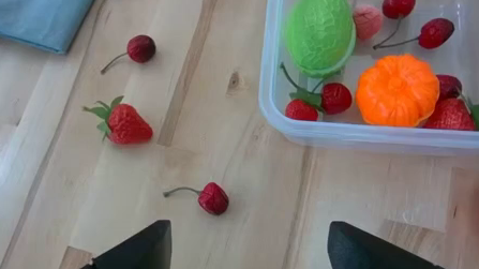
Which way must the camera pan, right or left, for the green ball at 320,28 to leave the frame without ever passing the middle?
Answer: left
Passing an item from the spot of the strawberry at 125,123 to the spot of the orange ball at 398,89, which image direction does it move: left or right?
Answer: right
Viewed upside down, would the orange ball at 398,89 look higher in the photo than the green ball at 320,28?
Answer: yes
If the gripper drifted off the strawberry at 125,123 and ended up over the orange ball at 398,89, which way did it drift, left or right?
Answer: right
